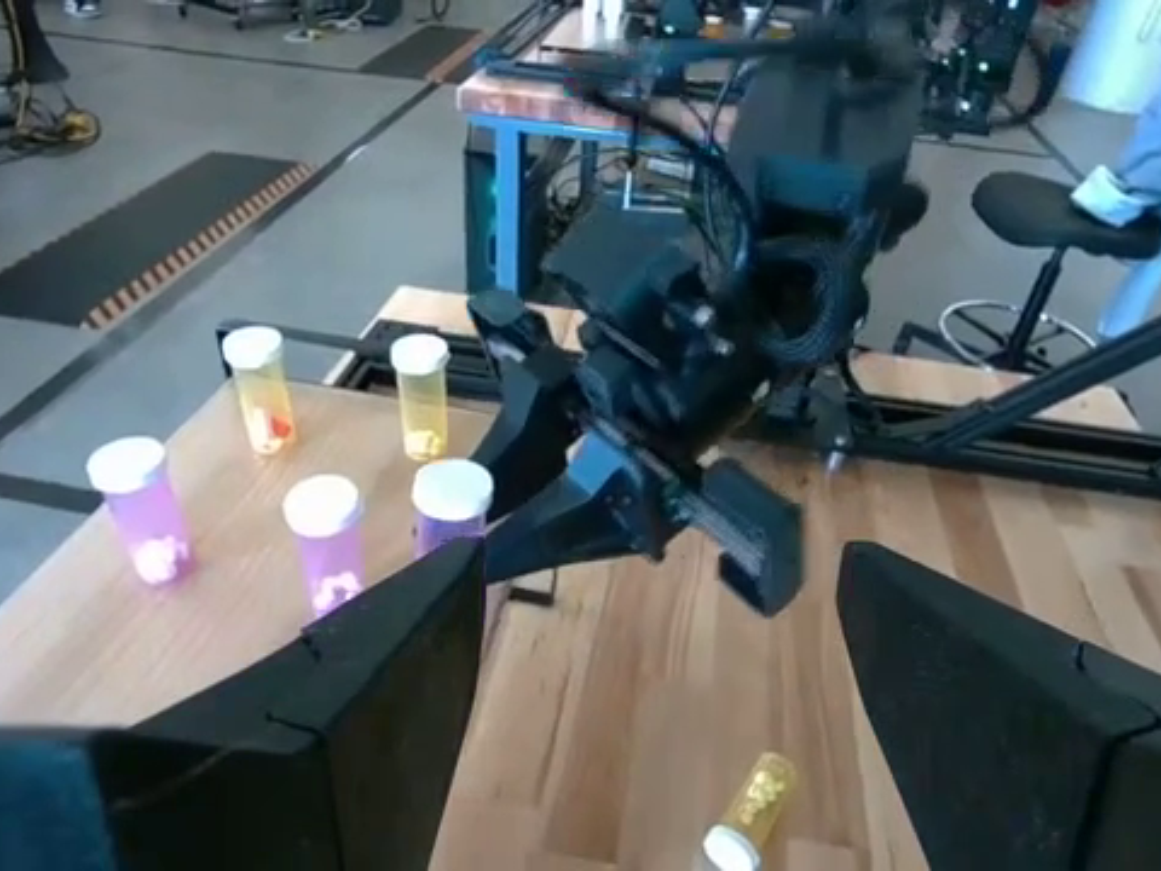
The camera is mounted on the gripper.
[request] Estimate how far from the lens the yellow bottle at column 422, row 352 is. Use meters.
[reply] 0.377
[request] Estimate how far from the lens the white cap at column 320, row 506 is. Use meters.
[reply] 0.289
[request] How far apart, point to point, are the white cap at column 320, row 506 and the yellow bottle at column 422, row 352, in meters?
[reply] 0.112
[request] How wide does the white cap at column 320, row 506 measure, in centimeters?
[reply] 2.7
